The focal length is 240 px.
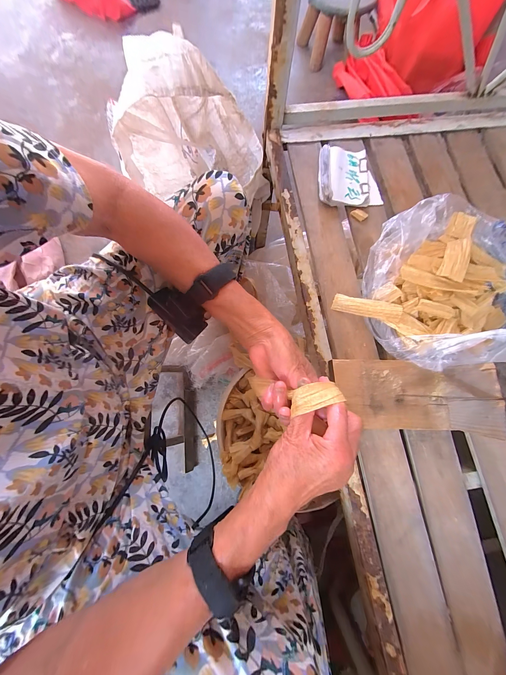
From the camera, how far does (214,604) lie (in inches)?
7.21

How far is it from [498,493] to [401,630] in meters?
0.197

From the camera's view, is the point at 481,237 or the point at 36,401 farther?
the point at 481,237

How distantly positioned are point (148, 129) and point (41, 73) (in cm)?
107.6

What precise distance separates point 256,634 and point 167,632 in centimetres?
8.7

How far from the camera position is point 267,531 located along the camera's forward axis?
7.90 inches

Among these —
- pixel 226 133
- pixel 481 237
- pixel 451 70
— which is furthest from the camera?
pixel 451 70

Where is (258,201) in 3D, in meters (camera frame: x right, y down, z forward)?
(0.013, -0.306, 0.533)

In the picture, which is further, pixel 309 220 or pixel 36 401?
pixel 309 220

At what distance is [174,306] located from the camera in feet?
0.866

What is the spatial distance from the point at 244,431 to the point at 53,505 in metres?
0.261

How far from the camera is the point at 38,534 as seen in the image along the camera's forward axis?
0.624 ft

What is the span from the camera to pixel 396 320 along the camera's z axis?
320mm

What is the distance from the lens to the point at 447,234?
348mm

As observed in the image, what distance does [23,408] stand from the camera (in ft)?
0.606

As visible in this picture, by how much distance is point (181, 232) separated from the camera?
0.245m

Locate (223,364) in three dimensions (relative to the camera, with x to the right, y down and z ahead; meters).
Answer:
(-0.065, 0.059, 0.526)

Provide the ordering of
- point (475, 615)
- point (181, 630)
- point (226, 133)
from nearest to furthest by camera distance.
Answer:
1. point (181, 630)
2. point (475, 615)
3. point (226, 133)

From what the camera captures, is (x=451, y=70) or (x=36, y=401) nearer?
(x=36, y=401)

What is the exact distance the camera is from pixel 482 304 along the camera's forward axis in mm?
323

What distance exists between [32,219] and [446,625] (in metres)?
0.574

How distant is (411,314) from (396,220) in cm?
14.9

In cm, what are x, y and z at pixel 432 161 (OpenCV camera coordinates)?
(31.6, -30.9, 41.7)
